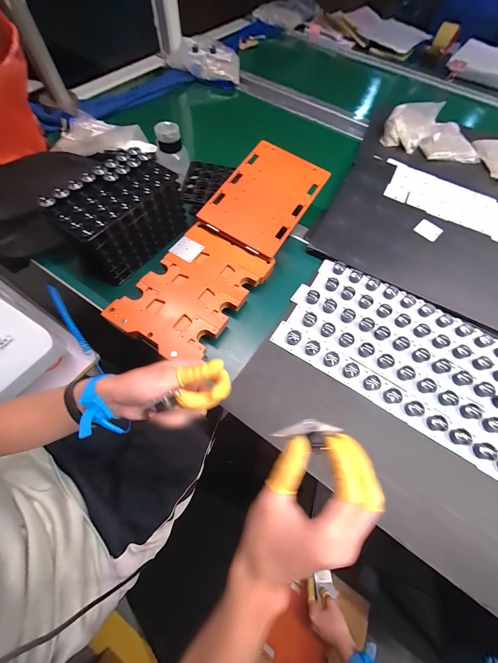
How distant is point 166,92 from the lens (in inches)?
29.46

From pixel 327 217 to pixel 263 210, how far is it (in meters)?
0.16

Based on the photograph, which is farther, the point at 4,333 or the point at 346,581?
the point at 346,581

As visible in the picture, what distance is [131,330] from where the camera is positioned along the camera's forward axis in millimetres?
351

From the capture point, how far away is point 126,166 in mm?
378

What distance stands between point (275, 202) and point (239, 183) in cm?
8.1

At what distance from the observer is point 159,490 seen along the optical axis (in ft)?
1.33

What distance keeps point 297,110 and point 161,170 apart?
628 mm

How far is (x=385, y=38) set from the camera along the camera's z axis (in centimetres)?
87.6

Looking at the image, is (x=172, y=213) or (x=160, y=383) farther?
(x=172, y=213)

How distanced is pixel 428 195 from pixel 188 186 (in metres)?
0.54

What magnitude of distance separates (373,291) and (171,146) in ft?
1.54

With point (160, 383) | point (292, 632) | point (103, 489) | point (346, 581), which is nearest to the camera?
point (160, 383)

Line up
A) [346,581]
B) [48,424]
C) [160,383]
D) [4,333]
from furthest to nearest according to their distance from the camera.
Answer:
[346,581] > [4,333] > [48,424] > [160,383]

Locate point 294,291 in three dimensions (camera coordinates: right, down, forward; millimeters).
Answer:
(85, -75, 434)

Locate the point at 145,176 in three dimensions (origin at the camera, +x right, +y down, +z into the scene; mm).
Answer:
(-170, -256, 388)

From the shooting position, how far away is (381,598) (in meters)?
0.64

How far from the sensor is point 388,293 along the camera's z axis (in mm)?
429

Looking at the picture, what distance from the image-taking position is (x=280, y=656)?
59.0cm

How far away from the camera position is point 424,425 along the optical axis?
0.34 meters

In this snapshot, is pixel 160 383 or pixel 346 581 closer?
pixel 160 383

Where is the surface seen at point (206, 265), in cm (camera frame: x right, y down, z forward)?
(-7.4, -11.5, 41.1)

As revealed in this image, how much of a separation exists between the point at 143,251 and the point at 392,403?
19.10 inches
